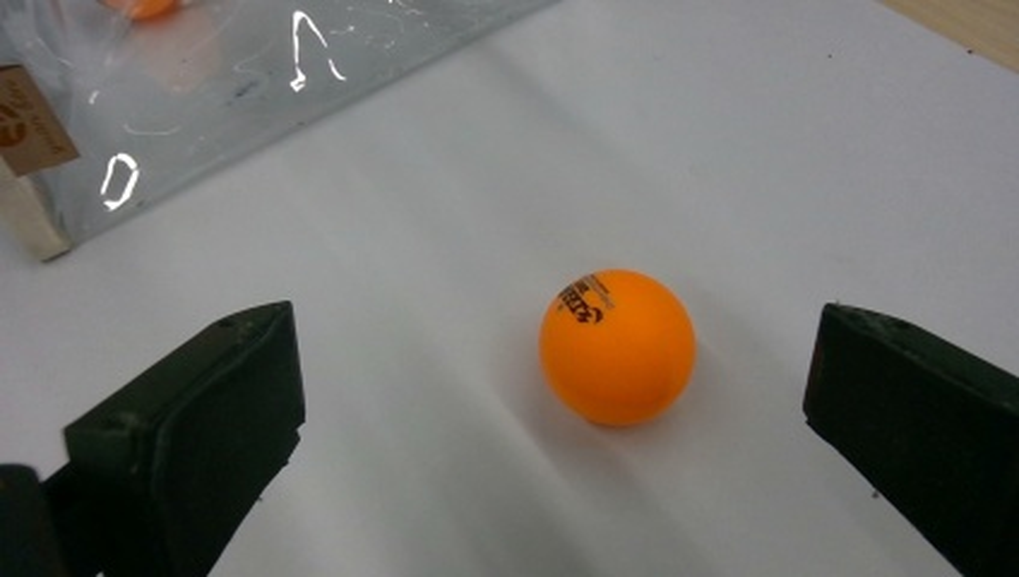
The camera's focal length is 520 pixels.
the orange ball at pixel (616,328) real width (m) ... 0.038
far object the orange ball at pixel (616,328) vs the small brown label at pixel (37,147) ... small brown label
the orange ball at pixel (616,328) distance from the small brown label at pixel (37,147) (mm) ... 184
